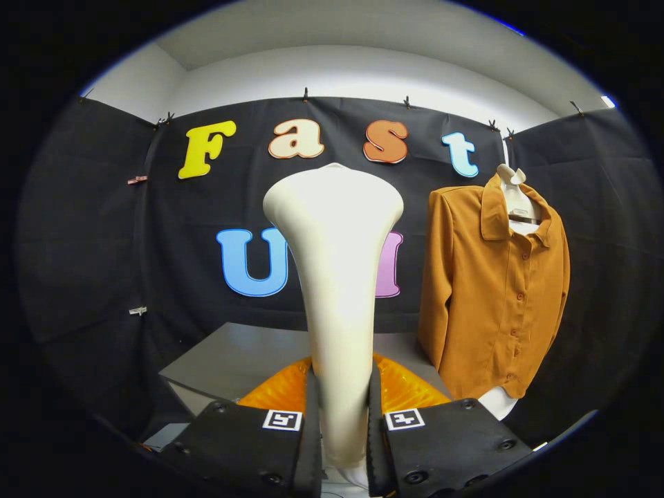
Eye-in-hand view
Operator: How far is the grey table at (237,356) located from the rust-orange button-up shirt at (496,290), in millimeters?
Robot: 556 mm.
Operator: Please estimate how far the spot at pixel (198,165) lies from the cream-white garment steamer at (335,277). Use millimeters.
Robot: 1031 mm.
Operator: Along the viewing direction, how far away is the rust-orange button-up shirt at (496,290), in millimeters?
Robot: 351 mm.
Operator: What depth would a depth sensor at the camera report for the cream-white garment steamer at (335,277), in millimeters?
Robot: 107 mm.
